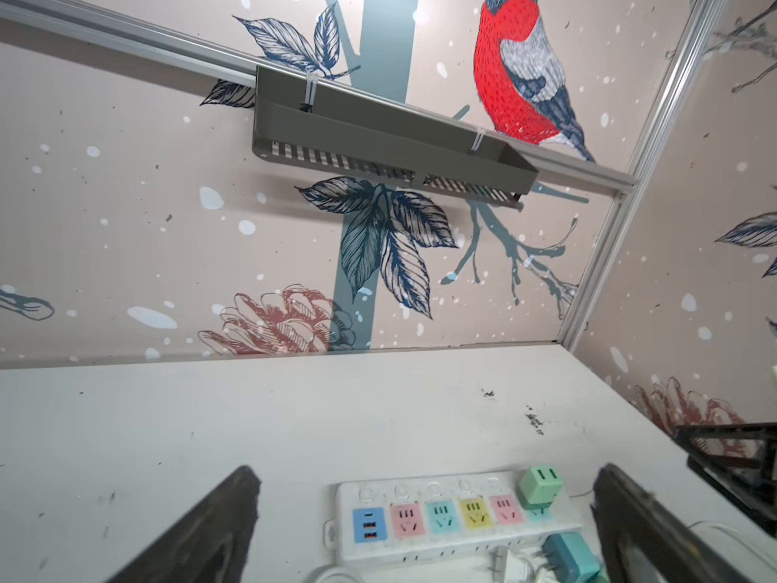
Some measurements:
Suppose two copies of the green plug slid sideways at the same speed in opposite directions. Which way, left or right, is the one that exits the photo first going?
Options: right | left
right

Coming at the green plug from the side nearest the gripper: is that from the left or right in the image?
Options: right | left
left

